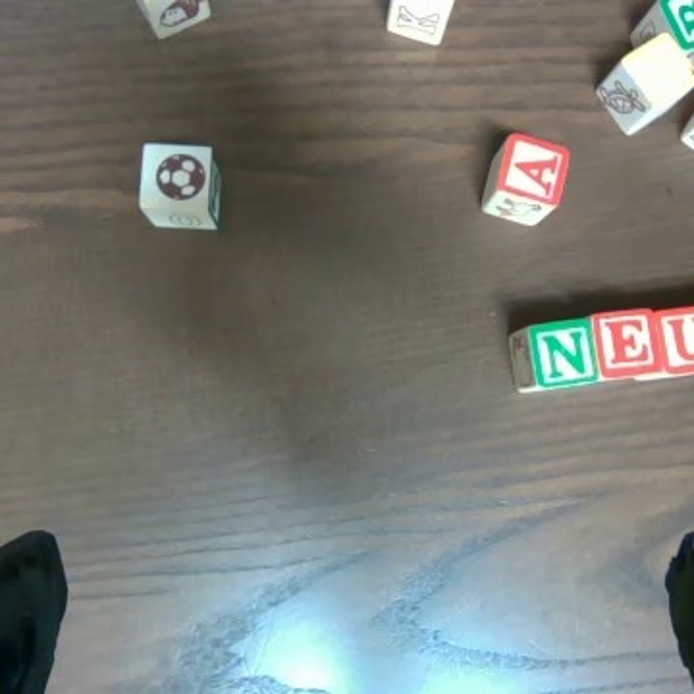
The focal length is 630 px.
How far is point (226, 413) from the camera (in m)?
0.299
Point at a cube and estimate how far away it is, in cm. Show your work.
Pixel: (654, 76)
Edge pixels: (626, 55), (667, 109)
Apparent span = √((667 − 626)² + (109 − 55)²) = 68 px
True span ≈ 3.2 cm
Depth = focal length × true span / apparent span = 630 × 3.2 / 68 = 29.6 cm
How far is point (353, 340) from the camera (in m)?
0.308
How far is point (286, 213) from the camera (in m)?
0.312
